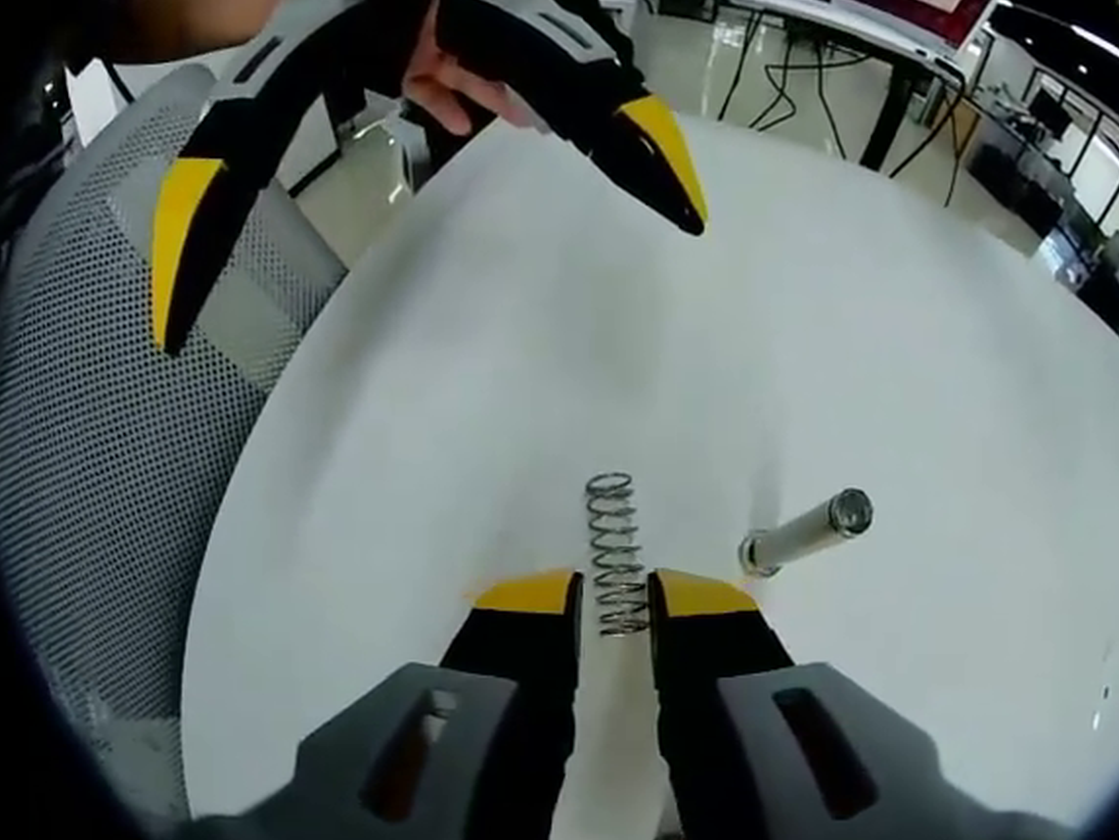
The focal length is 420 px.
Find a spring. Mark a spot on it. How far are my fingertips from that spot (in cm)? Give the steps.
Where the fingertips would meet: at (613, 598), depth: about 12.5 cm
Spring: at (619, 582), depth: about 12.2 cm
Ahead = object depth - fingertip depth = 12.2 - 12.5 = -0.3 cm
Right of the fingertips: about 0.2 cm
Down from the fingertips: about -0.7 cm
Straight-line distance = sqrt(ahead^2 + right^2 + down^2) = sqrt((-0.3)^2 + 0.2^2 + (-0.7)^2) = 0.8 cm
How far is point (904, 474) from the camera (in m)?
0.15
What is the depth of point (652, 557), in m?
0.13
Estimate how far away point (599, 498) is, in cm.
13.7
